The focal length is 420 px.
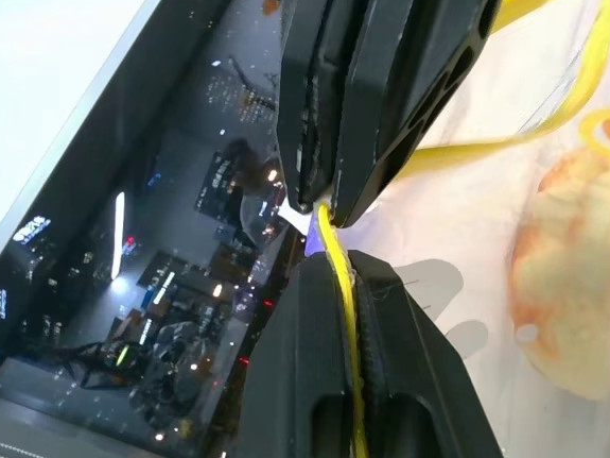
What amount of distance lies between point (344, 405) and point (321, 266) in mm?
30

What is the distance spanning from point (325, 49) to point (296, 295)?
0.044m

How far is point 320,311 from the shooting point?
71mm

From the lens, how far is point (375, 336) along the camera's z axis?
6.7cm

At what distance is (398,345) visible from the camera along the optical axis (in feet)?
0.213

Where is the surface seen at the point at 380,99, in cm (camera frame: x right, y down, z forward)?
(1.2, -2.1, 6.8)

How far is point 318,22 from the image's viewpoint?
0.238ft

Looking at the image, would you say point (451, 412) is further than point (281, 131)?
No

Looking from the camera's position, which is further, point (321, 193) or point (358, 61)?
point (321, 193)

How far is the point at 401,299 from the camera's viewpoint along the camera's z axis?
7.3cm

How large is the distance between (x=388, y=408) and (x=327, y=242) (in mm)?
38

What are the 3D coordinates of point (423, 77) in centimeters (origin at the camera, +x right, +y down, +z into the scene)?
(1.9, -2.5, 6.8)

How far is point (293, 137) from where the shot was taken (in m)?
0.081

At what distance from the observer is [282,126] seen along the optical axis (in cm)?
8.1

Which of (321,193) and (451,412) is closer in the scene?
(451,412)

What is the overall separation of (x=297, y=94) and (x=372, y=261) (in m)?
0.036

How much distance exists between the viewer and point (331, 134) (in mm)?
79

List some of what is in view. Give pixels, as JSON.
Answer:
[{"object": "clear plastic bag", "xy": [467, 230]}, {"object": "orange snack", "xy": [578, 282]}]
